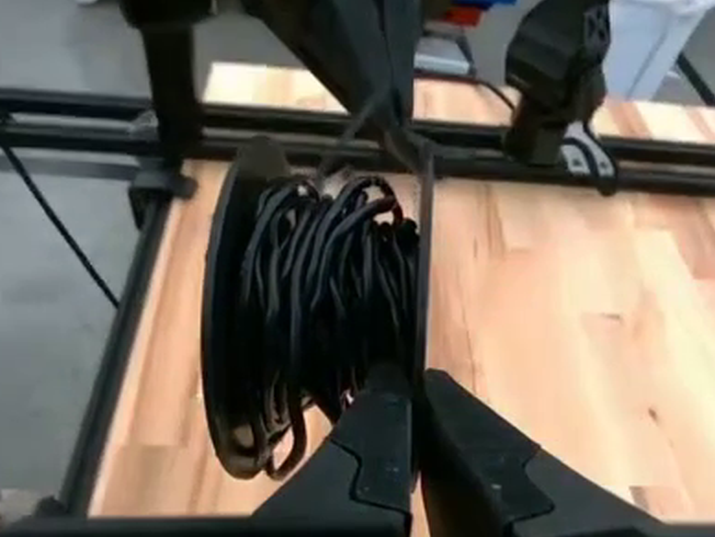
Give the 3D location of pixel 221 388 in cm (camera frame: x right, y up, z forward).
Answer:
(-2.7, -2.4, 11.6)

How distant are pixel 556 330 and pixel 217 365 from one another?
43.6 centimetres

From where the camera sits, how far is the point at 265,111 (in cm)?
64.1

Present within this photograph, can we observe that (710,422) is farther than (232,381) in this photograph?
Yes

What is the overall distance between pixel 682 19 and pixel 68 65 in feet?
6.244

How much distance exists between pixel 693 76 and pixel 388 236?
2.911 metres

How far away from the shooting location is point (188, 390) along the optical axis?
0.430 meters

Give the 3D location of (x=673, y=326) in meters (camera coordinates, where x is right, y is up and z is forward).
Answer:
(0.278, -0.051, 0.519)

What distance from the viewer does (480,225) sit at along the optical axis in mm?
582

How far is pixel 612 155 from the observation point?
2.167 ft

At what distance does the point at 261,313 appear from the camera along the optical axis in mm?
121

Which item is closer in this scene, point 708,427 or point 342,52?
point 342,52

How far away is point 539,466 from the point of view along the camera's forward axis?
68 mm

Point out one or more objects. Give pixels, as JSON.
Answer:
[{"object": "ring", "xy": [388, 355]}]

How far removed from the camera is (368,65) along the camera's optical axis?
0.558 ft

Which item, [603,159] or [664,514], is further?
[603,159]

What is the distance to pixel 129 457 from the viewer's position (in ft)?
1.282

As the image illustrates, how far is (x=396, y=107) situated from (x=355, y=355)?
0.084 meters
